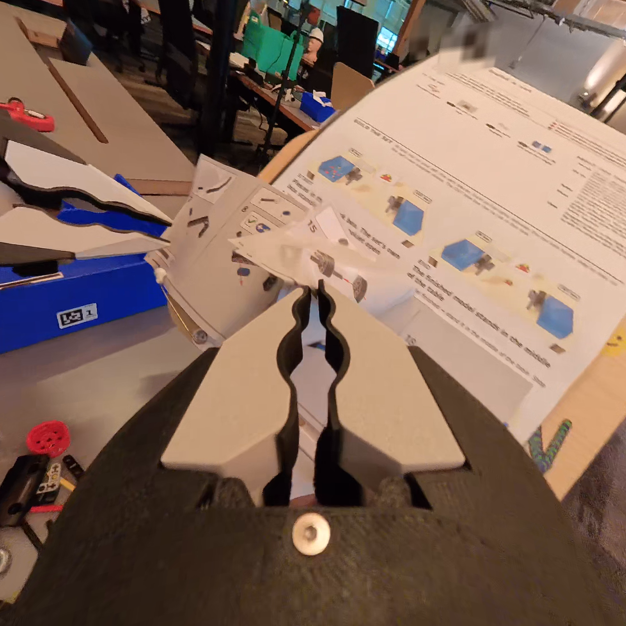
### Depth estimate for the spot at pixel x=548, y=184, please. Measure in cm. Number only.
27.2

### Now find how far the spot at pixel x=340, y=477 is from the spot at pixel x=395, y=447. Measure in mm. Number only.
270

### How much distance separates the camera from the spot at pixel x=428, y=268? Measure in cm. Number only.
24.9

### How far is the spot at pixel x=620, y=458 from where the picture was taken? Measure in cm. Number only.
182.5

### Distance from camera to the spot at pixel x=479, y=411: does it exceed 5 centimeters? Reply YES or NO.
YES.

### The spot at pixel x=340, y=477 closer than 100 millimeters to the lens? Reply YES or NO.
NO.

